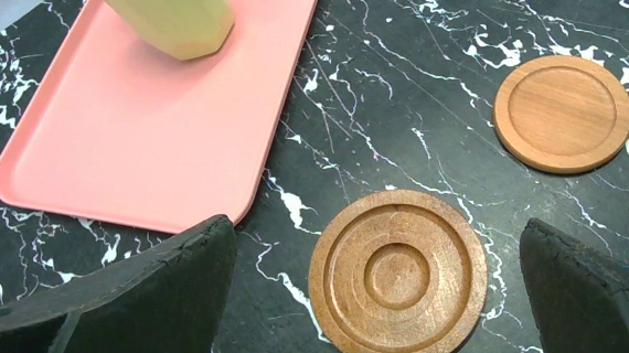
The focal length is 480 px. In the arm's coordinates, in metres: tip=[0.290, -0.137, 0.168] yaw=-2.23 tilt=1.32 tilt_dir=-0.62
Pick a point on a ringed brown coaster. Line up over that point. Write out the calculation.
Ringed brown coaster: pixel (397, 279)
Where the gripper would land: (416, 306)
Error right in the picture ≈ -0.011 m
Error up in the picture ≈ 0.018 m
Picture right, in the arm's axes = (cos(yaw), sin(yaw)) = (cos(-2.23), sin(-2.23)) = (-0.612, -0.790)
Picture up, in the arm's axes = (-sin(yaw), cos(yaw)) = (0.790, -0.612)
Move = error right × picture right + error up × picture up = -0.011 × (-0.612, -0.790) + 0.018 × (0.790, -0.612) = (0.021, -0.002) m
New position = tip + move = (0.290, -0.137) + (0.021, -0.002) = (0.311, -0.139) m
Length of the move = √(0.021² + (-0.002)²) = 0.021 m
Lined up before moving (within 0.02 m)? 0.021 ≥ 0.02, so no
